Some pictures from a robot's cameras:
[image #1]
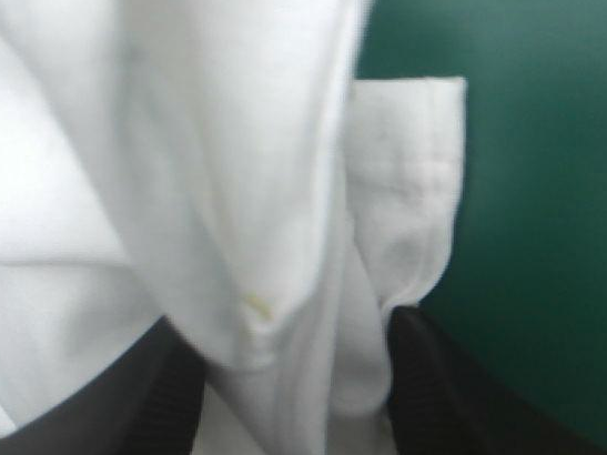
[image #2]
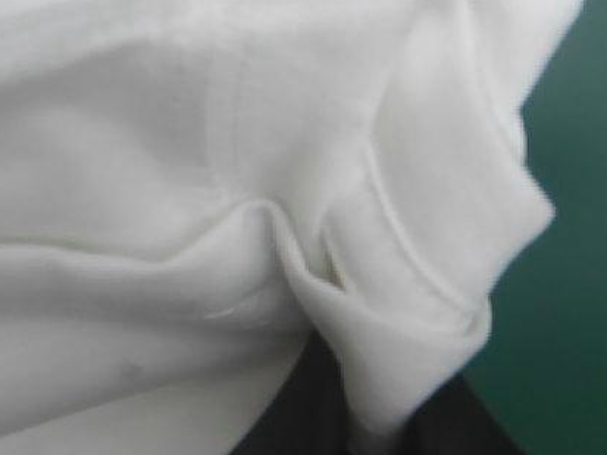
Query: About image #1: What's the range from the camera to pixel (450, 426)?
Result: 85 mm.
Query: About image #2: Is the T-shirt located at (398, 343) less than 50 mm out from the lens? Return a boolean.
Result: False
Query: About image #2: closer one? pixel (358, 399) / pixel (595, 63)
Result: Pixel (358, 399).
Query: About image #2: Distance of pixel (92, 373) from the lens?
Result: 122 mm.
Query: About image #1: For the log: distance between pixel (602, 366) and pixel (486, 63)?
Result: 61 mm.
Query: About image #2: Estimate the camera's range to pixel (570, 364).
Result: 153 mm.
